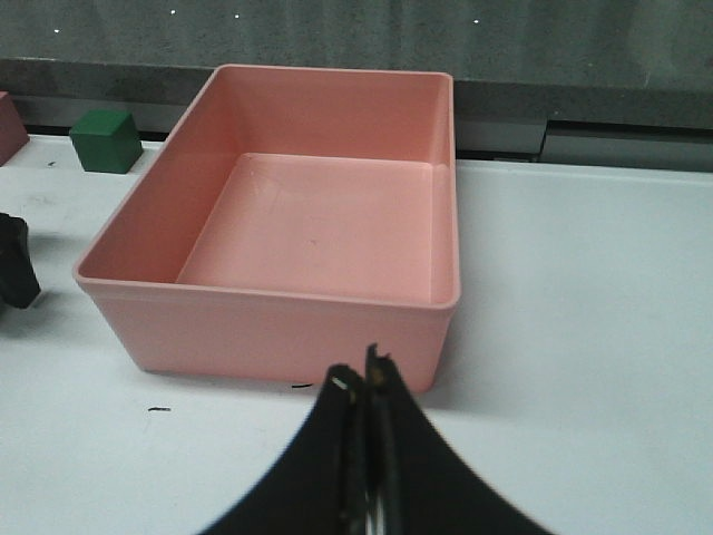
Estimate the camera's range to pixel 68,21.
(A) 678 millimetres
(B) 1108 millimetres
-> (A) 678 millimetres
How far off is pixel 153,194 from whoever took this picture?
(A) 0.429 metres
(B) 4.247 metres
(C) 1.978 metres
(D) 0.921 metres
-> (A) 0.429 metres
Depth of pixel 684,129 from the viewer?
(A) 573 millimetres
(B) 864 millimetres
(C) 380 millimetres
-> (A) 573 millimetres
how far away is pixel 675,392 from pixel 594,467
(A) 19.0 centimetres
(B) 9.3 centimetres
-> (B) 9.3 centimetres
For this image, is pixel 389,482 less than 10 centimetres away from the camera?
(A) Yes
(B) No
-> (A) Yes
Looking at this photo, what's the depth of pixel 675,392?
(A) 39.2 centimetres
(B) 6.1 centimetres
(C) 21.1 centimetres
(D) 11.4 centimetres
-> (A) 39.2 centimetres
